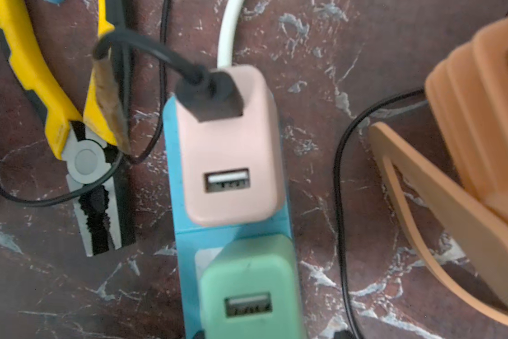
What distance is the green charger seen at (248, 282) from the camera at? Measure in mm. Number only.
84
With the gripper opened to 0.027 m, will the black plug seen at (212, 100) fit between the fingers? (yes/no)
Yes.
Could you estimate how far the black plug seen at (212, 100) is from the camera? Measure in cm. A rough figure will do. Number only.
8
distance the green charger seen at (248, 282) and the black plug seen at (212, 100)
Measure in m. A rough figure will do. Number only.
0.05
